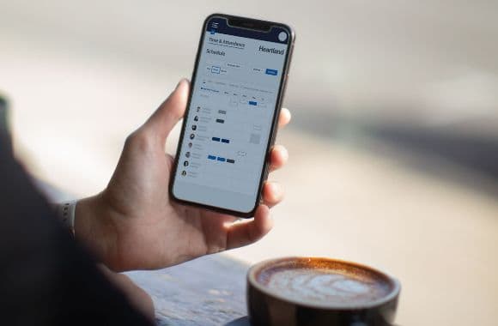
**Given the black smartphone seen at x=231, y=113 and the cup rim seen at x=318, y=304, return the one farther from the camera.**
The black smartphone, by depth.

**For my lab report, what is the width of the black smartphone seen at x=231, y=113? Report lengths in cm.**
Just about 6.6 centimeters.

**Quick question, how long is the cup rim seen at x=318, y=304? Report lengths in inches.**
Roughly 3.5 inches.

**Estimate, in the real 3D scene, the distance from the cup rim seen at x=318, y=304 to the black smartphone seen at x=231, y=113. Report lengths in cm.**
Approximately 22.6 centimeters.

